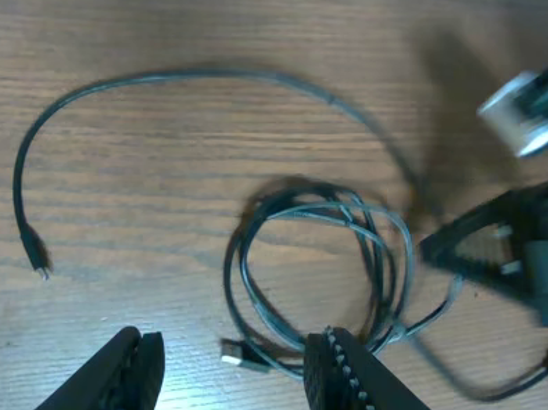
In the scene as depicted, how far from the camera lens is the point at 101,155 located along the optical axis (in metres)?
0.283

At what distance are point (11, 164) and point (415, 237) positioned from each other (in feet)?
0.941

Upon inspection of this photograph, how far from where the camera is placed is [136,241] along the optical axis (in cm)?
28.8

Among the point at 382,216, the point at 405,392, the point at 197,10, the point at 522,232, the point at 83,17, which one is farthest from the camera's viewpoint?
the point at 382,216

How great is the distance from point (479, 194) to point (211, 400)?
25.6cm

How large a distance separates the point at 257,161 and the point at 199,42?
3.62 inches

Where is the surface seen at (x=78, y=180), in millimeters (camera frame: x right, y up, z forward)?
(-125, 16, 278)

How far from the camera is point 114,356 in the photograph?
78mm

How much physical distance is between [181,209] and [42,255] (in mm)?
91

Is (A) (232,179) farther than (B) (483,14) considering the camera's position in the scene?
No

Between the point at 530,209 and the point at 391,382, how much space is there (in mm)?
222

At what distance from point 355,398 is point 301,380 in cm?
25.7

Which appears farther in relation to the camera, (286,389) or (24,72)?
(286,389)

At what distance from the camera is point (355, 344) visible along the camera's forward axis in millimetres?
86

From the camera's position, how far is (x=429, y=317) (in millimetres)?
348

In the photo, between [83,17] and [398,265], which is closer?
[83,17]

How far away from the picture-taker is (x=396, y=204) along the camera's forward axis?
347 millimetres

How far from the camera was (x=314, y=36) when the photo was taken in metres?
0.333

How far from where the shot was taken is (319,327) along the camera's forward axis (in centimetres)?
32.4

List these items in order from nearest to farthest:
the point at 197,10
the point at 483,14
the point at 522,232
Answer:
1. the point at 522,232
2. the point at 197,10
3. the point at 483,14

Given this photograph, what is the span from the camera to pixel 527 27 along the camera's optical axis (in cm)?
39.4

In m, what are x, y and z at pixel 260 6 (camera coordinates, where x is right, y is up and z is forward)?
(-0.011, 0.143, 0.321)

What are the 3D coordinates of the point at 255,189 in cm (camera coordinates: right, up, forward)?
(-1.3, 1.1, 31.4)
